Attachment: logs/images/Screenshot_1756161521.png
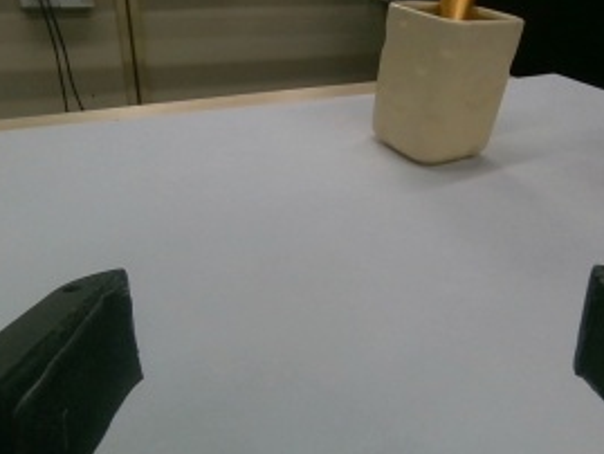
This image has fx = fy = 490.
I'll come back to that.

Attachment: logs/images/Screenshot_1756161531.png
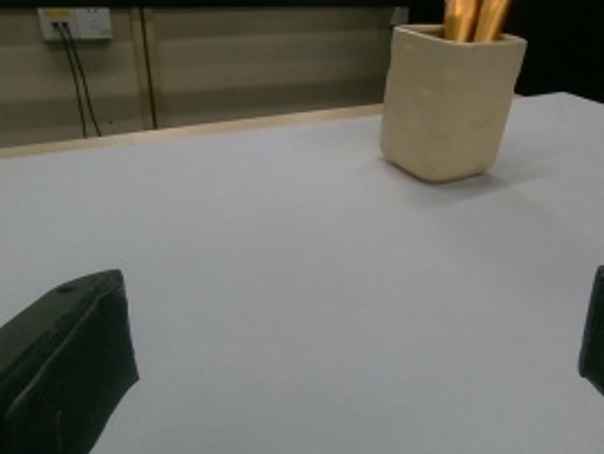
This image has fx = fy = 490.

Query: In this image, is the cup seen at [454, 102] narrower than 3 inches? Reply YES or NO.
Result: NO.
